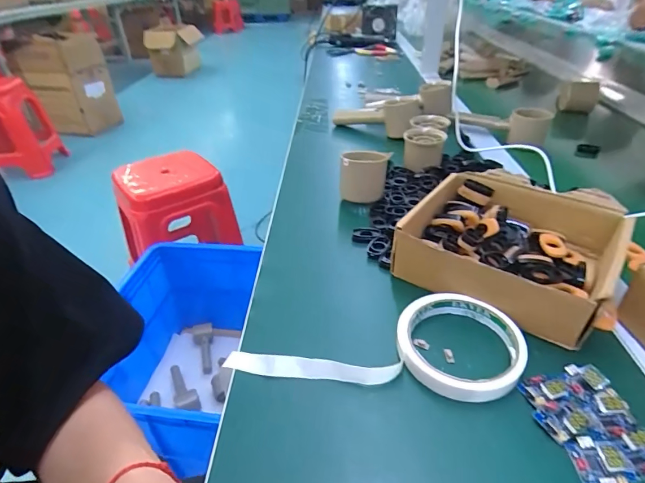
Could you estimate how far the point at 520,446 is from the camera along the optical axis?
0.25m

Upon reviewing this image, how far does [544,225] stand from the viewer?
40.0 cm

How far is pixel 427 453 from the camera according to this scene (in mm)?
271

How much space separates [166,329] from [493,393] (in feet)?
3.55

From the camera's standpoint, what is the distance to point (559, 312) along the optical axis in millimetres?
297

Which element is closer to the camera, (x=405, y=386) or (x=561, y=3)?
(x=405, y=386)

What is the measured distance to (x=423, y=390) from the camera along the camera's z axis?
28.6cm

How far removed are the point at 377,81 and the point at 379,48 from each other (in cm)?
30.5

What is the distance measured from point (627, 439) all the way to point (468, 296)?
13.4 cm

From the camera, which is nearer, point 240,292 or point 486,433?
point 486,433

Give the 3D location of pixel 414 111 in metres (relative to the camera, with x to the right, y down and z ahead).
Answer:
(0.147, -0.209, 0.635)

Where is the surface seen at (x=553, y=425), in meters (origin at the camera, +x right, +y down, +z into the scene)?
(0.147, 0.117, 0.252)

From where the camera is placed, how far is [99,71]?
220.7cm

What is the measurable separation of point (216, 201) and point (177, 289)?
271mm

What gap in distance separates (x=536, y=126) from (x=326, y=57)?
0.83 meters

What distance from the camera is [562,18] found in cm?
167.5

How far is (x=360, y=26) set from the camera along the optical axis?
1321 millimetres

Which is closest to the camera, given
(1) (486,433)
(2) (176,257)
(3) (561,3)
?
(1) (486,433)

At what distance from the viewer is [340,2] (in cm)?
225.6

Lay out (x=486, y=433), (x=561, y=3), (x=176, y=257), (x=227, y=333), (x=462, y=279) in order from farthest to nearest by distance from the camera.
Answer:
(x=561, y=3) > (x=227, y=333) > (x=176, y=257) > (x=462, y=279) > (x=486, y=433)

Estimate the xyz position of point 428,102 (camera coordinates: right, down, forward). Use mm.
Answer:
(187, -245, 696)

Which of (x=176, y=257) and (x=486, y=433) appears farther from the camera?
(x=176, y=257)

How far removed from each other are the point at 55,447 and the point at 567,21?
2.15 meters
